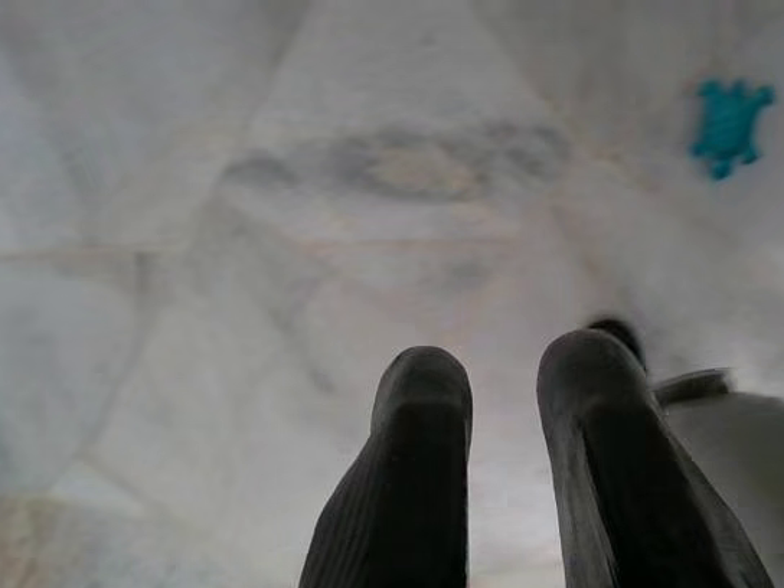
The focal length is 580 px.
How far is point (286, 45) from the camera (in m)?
0.620
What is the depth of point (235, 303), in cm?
66.7
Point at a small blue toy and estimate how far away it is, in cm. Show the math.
Position in the image: (728, 123)
Opposite edges: (725, 177), (738, 80)
Size in pixels = sqrt((738 - 725)^2 + (177 - 80)^2) = 98 px
Real size: about 9.1 cm
Distance = focal length * real size / size in pixels = 580 * 9.1 / 98 = 53.9 cm
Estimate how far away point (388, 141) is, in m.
0.615
